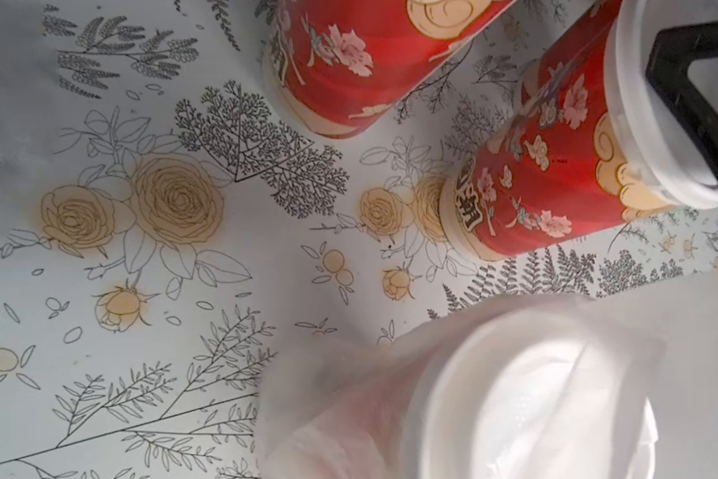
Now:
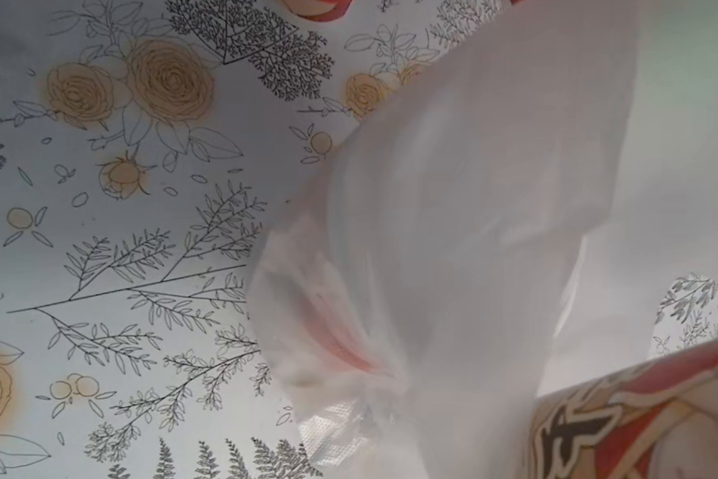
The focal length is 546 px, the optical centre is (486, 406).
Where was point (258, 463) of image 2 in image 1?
out of view
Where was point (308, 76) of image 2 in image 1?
[322, 192]
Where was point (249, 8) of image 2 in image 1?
[263, 122]
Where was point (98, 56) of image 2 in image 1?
[99, 178]
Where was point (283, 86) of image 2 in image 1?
[295, 202]
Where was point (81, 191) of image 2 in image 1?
[74, 326]
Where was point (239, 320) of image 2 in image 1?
[242, 454]
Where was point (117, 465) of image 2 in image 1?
out of view
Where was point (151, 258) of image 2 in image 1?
[149, 395]
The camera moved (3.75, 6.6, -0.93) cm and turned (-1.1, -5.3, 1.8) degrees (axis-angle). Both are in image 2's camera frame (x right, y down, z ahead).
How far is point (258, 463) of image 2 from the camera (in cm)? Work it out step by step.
Match in image 1: out of view, so can't triangulate
Depth: about 30.3 cm
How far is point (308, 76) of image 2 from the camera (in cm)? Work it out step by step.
Match in image 1: (322, 192)
Lens distortion: small, but non-square pixels can throw off triangulation
Depth: about 32.0 cm
